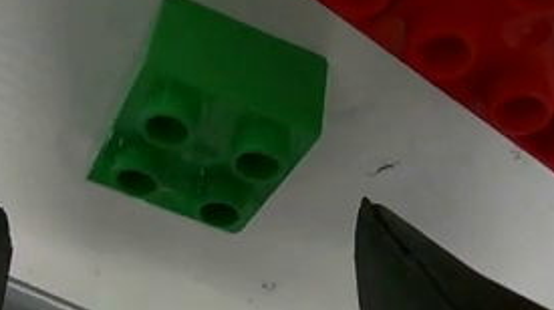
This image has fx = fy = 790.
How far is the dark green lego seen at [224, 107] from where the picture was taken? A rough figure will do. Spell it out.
five inches

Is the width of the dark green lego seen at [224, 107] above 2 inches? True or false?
false

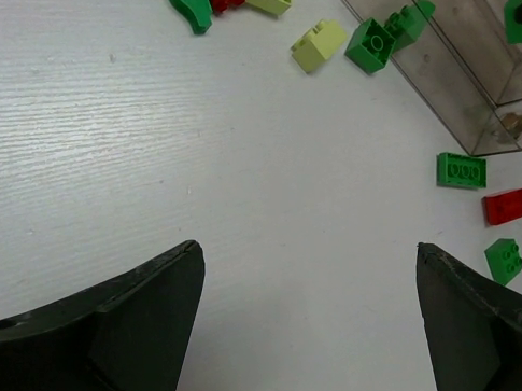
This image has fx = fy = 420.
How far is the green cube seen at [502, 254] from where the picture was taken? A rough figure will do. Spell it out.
eighteen inches

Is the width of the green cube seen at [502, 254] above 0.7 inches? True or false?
true

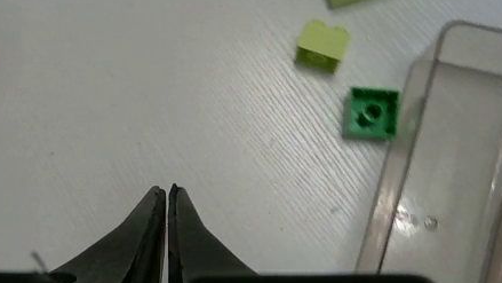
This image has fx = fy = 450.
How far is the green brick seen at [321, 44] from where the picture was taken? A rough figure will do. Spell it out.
twelve inches

